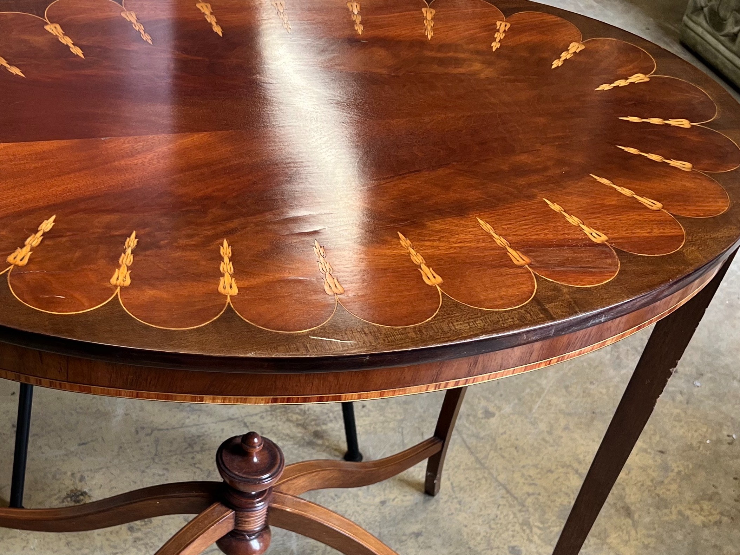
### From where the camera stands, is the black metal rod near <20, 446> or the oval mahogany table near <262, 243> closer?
The oval mahogany table

